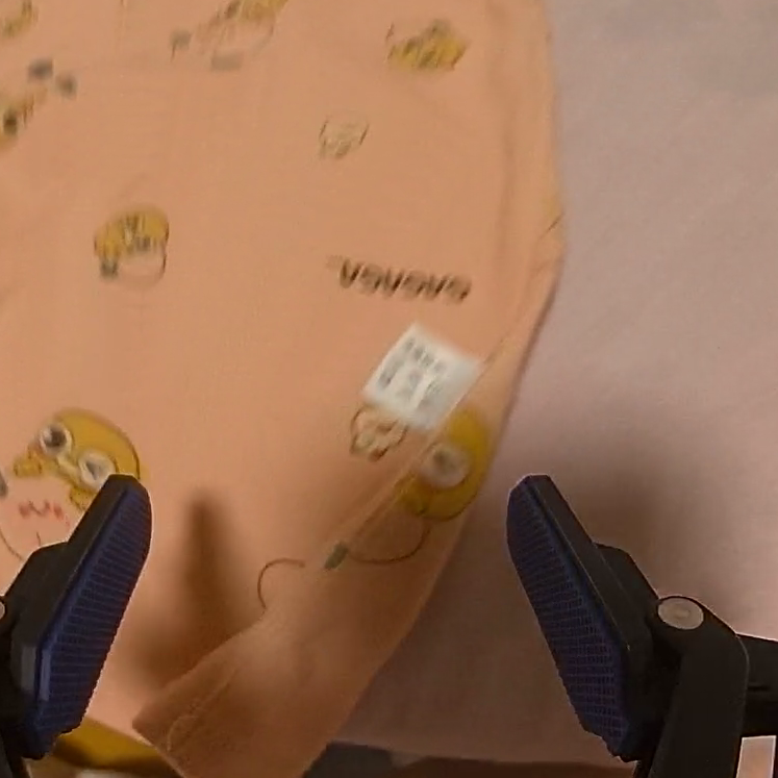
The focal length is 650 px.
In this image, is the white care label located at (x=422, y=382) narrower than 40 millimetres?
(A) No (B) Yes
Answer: (B) Yes
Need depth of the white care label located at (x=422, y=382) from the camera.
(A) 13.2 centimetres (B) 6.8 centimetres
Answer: (A) 13.2 centimetres
